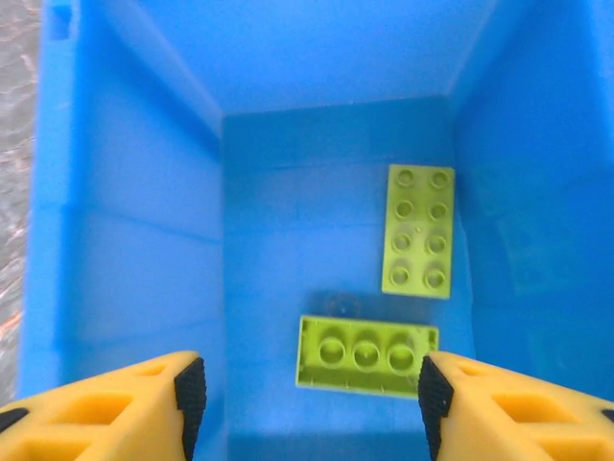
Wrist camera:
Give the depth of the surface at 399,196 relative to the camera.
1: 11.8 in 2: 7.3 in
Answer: 2
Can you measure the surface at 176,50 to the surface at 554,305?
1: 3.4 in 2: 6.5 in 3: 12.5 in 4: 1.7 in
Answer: 2
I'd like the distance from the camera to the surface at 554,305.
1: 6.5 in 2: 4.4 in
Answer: 2
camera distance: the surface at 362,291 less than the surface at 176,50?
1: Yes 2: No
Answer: 2
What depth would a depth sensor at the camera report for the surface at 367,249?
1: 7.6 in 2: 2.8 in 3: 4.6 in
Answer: 1
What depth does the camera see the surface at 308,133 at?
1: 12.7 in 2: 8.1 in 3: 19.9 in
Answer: 2
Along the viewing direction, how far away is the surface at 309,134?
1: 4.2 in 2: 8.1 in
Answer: 2
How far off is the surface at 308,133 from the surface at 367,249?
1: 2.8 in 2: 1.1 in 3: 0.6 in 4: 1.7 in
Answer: 1
